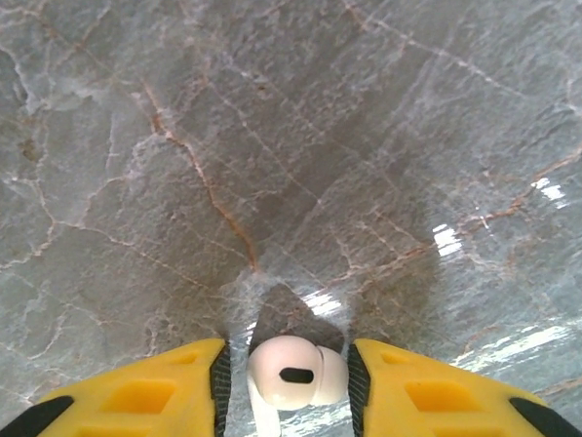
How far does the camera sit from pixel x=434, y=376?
2.8 inches.
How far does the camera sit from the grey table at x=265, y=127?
2.8 inches.
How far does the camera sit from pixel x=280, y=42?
2.5 inches.
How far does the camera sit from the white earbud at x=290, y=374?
3.2 inches.
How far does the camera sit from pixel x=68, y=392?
2.6 inches.
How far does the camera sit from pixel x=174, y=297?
3.4 inches.
